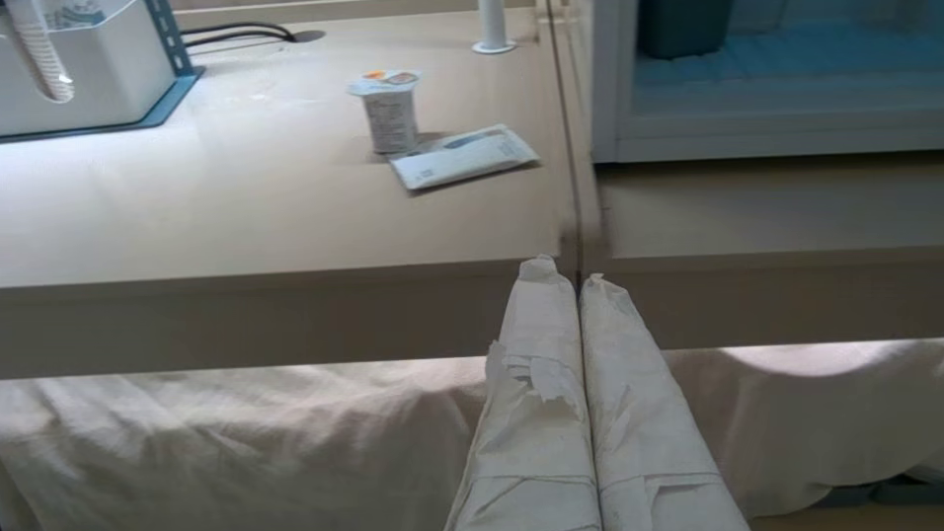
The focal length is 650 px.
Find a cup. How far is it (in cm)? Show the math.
Pixel: (389, 107)
Edge pixels: (384, 71), (384, 155)
Span in the image = 155 - 71 = 84 px
Actual span ≈ 7.7 cm
Distance from the camera = focal length × actual span / span in the image = 650 × 7.7 / 84 = 59.6 cm
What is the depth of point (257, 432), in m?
0.795
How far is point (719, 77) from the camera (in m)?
0.570
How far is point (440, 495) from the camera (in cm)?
78.7
